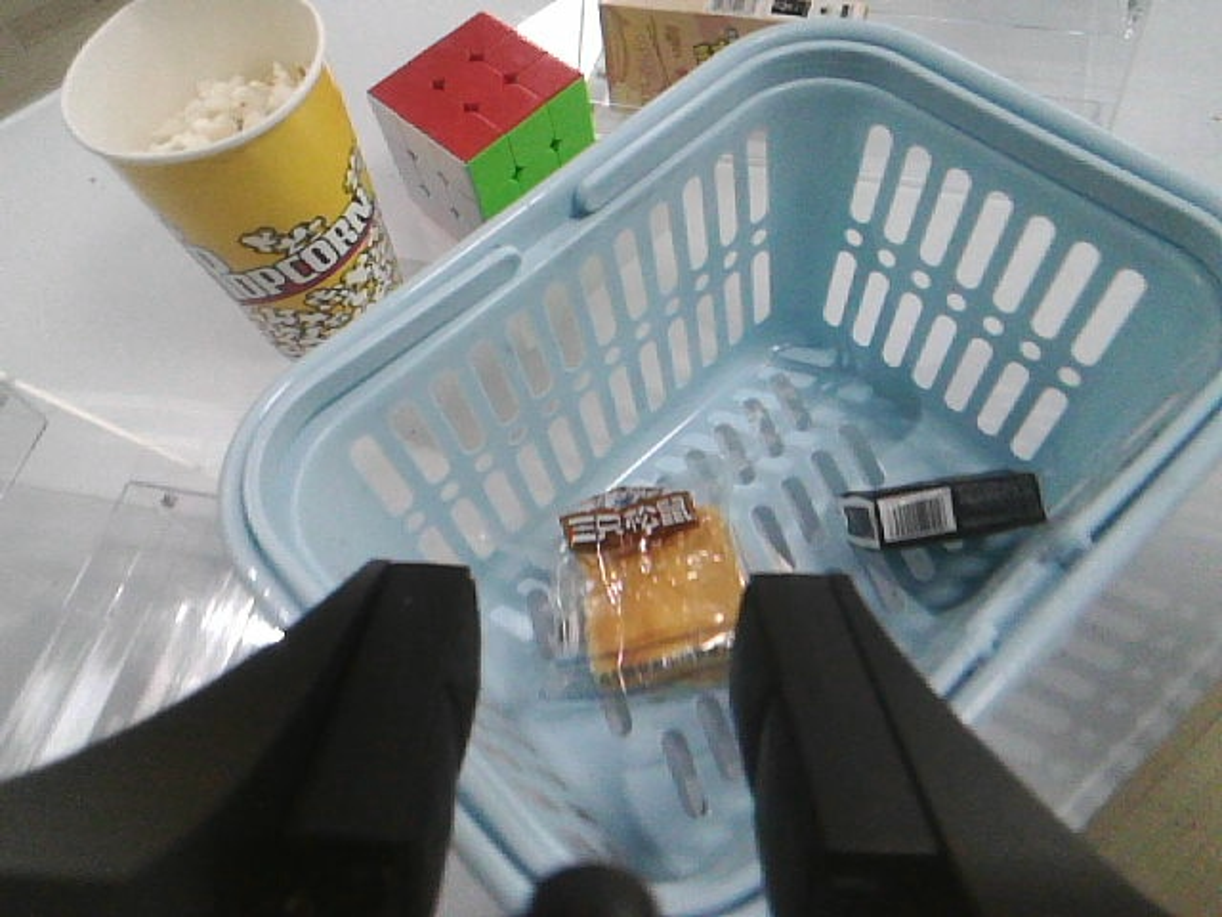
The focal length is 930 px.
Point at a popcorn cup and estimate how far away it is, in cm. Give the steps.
Location: (270, 205)
Edges: (170, 230), (332, 76)
Size in pixels = √((332 - 170)² + (230 - 76)²) = 224 px
Real size ≈ 10.6 cm
Distance = focal length × real size / size in pixels = 930 × 10.6 / 224 = 44.0 cm
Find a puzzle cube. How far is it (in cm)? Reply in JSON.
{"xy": [482, 115], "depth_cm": 51.1}
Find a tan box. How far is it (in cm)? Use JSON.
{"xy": [655, 39], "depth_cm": 56.2}
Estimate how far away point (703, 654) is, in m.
0.398
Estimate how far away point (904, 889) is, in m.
0.071
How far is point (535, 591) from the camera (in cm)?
46.2
